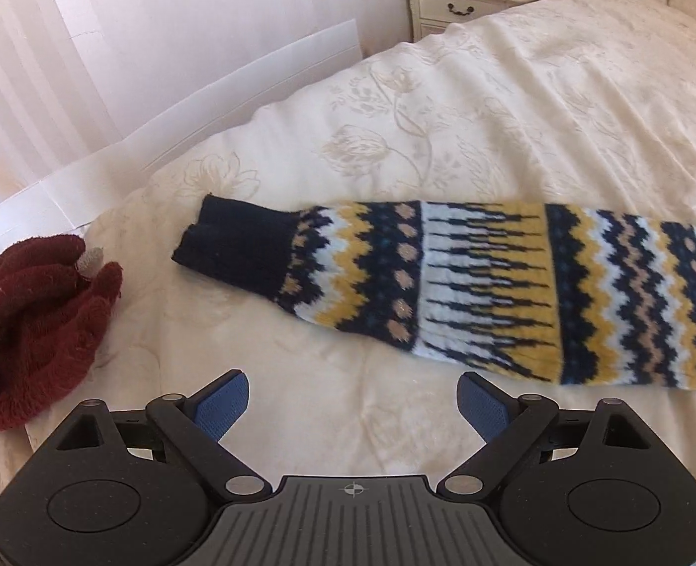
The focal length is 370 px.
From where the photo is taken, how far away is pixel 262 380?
0.182 m

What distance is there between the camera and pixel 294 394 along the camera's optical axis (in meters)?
0.180

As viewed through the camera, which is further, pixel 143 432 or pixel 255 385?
pixel 255 385

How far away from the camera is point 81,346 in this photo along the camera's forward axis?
0.144 meters

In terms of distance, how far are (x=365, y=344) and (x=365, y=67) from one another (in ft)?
0.970

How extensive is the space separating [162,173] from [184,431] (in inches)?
10.53

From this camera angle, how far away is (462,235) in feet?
0.762

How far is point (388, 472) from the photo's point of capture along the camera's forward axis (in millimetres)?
162

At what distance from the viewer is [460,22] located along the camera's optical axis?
124.6 cm

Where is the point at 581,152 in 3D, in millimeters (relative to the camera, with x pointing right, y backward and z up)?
(214, -276, 122)

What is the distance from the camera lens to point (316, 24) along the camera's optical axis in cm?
107.0

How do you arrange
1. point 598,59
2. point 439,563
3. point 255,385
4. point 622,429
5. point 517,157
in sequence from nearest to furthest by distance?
point 439,563
point 622,429
point 255,385
point 517,157
point 598,59

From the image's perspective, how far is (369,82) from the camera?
0.325 metres

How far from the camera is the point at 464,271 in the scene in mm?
220

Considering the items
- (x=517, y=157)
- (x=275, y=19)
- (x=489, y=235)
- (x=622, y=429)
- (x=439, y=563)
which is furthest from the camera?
(x=275, y=19)

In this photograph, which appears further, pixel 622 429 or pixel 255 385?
pixel 255 385

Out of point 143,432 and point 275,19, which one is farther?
point 275,19

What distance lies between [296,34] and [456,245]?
1.171m

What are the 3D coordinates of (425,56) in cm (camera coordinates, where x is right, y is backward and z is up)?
(8.7, -36.2, 26.0)

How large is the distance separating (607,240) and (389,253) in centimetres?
15.4

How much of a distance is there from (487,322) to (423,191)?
10.7cm

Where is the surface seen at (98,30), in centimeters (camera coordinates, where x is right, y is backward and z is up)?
(-60.3, -57.7, 61.3)

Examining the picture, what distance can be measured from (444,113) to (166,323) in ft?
0.918
